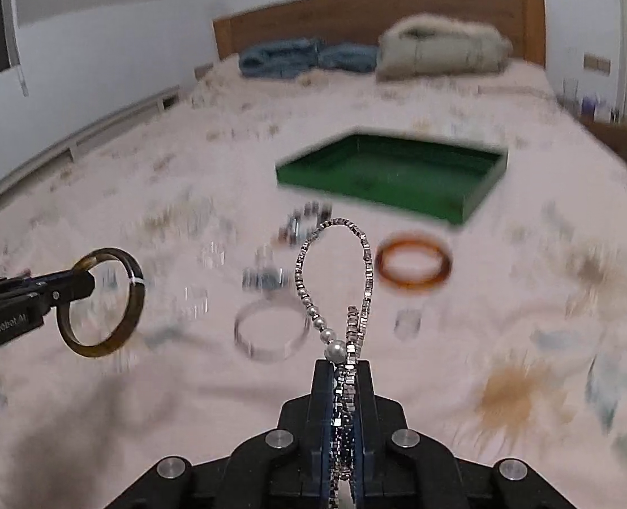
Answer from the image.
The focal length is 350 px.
Which is closer to where the photo was taken from, point 257,88 or point 187,448? Format: JSON
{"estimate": "point 187,448"}

How far back from the lens is point 406,90, in cm? Format: JSON
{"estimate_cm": 112.3}

Depth of point 231,323 from the viewer, in cm? Format: JSON
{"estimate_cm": 30.7}

Guess how far point 389,201 is from the lens. [cm] Format: JSON
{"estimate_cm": 41.5}

